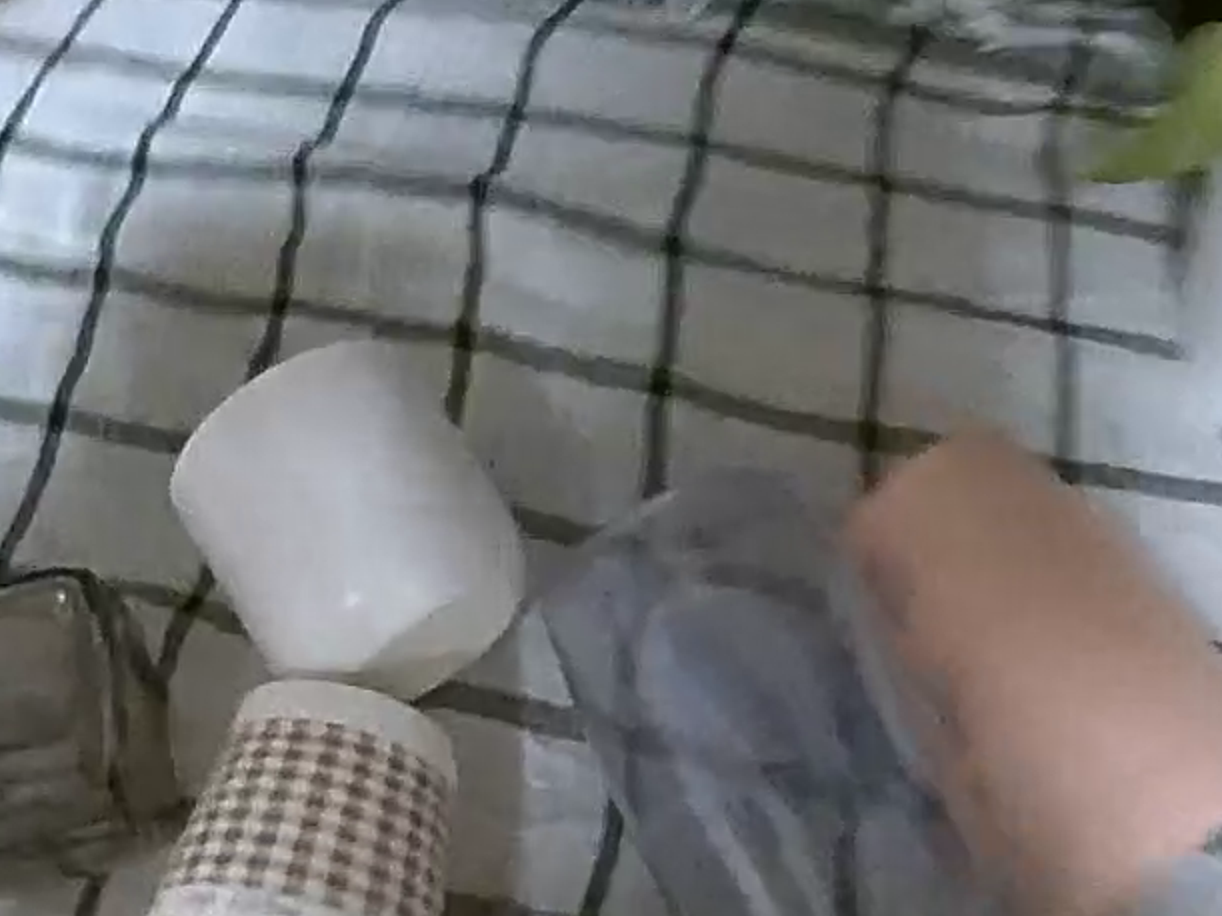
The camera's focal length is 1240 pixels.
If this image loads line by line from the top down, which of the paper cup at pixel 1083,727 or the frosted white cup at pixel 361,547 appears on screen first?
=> the frosted white cup
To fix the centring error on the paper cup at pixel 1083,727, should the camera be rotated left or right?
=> right
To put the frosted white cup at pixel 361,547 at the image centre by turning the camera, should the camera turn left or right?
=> left
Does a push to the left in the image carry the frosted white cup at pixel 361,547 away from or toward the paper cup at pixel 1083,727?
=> away from
